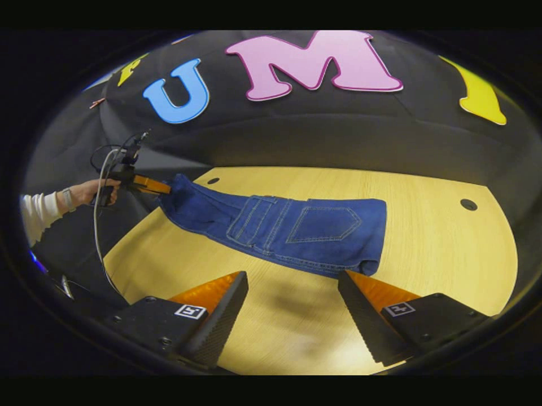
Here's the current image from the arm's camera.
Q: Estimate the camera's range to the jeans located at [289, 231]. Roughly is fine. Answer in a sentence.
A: The estimated depth of the jeans located at [289, 231] from the camera is 380 mm.
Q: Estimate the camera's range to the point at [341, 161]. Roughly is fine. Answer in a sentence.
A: The estimated depth of the point at [341, 161] from the camera is 516 mm.
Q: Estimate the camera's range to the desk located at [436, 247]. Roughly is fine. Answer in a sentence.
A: The estimated depth of the desk located at [436, 247] from the camera is 225 mm.
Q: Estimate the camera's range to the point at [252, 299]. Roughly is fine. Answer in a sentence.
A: The estimated depth of the point at [252, 299] from the camera is 280 mm.
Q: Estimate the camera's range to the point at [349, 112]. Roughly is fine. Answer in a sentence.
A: The estimated depth of the point at [349, 112] from the camera is 360 mm.
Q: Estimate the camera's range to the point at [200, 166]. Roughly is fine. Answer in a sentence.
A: The estimated depth of the point at [200, 166] from the camera is 843 mm.
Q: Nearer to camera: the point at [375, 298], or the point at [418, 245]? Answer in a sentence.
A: In the depth comparison of the point at [375, 298] and the point at [418, 245], the closer one is the point at [375, 298].
